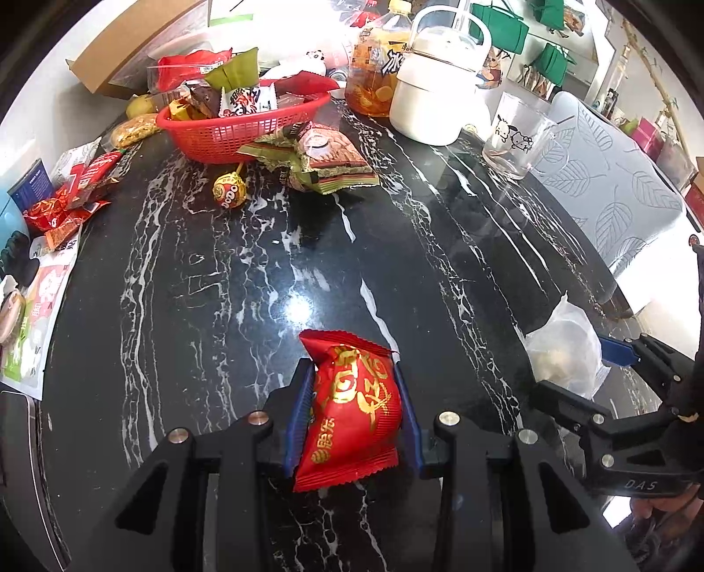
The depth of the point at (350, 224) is 19.1 centimeters.
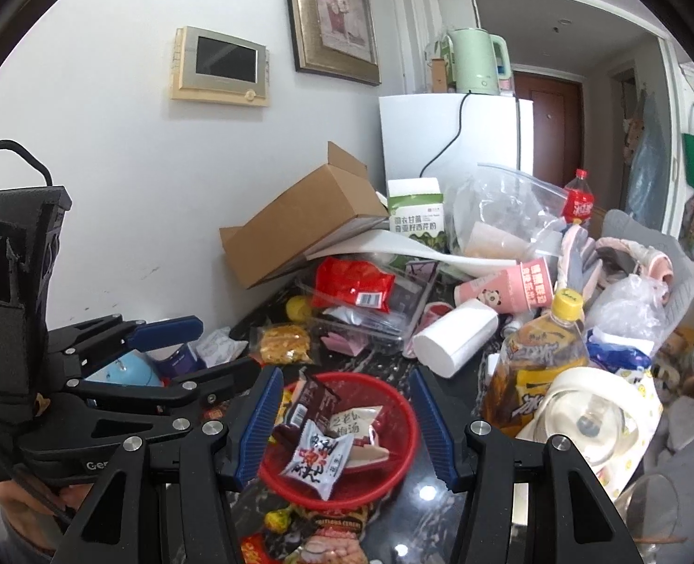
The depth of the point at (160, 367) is 36.8 centimeters.
